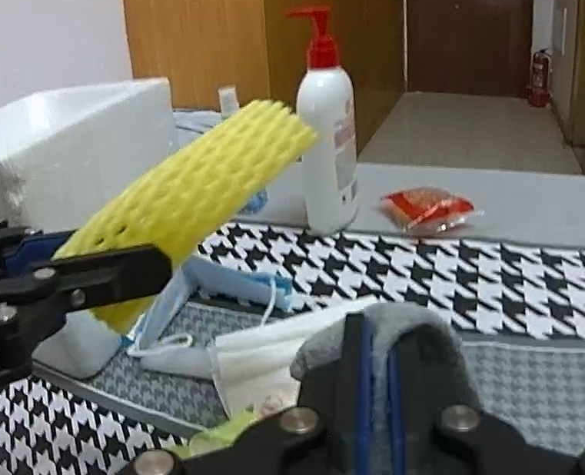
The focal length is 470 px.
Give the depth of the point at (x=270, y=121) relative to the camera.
approximately 0.184 metres

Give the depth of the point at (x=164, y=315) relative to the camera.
approximately 0.334 metres

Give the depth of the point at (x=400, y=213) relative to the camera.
approximately 0.425 metres

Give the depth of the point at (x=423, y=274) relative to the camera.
approximately 0.362 metres

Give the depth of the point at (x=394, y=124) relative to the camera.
approximately 3.020 metres

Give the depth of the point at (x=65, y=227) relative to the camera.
approximately 0.268 metres

